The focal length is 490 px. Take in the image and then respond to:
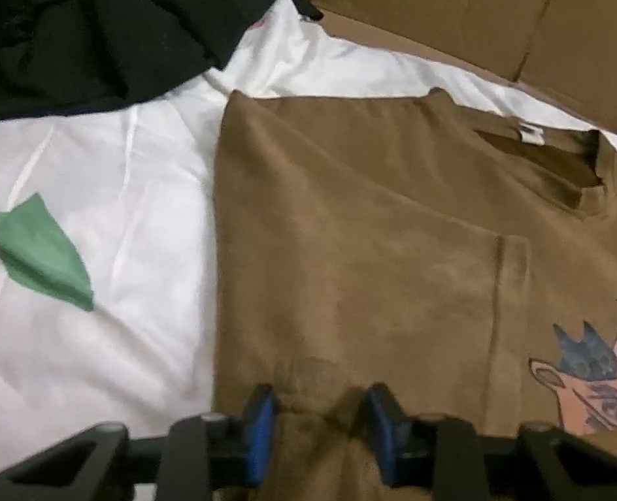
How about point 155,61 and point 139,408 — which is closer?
point 139,408

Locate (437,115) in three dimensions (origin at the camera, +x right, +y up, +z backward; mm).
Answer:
(96, 102, -342)

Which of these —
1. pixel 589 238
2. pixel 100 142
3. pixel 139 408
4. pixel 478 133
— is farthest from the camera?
pixel 478 133

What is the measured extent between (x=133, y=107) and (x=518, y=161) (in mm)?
274

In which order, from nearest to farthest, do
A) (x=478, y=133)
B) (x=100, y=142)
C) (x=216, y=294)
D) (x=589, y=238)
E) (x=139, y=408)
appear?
1. (x=139, y=408)
2. (x=216, y=294)
3. (x=100, y=142)
4. (x=589, y=238)
5. (x=478, y=133)

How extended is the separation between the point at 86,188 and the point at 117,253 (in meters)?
0.04

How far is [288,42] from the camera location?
1.234 feet

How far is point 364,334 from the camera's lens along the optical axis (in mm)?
203

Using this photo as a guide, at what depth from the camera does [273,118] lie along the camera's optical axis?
0.27 meters

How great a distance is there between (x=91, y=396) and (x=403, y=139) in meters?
0.25

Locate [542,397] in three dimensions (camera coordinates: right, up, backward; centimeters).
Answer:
(11.0, -6.8, -20.0)

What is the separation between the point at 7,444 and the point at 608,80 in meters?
0.68

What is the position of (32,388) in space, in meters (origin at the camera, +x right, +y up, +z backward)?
(-0.104, -0.050, -0.154)

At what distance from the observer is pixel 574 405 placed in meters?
0.20

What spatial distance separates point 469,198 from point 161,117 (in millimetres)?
197

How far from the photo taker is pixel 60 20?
277 millimetres

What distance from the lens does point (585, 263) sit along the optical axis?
10.89 inches

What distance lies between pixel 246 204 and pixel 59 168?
102mm

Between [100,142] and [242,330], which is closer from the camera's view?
[242,330]

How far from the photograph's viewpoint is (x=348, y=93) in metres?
0.37

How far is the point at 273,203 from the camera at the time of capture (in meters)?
0.24

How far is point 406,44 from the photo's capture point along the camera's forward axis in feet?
1.83

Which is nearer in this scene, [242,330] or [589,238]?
[242,330]
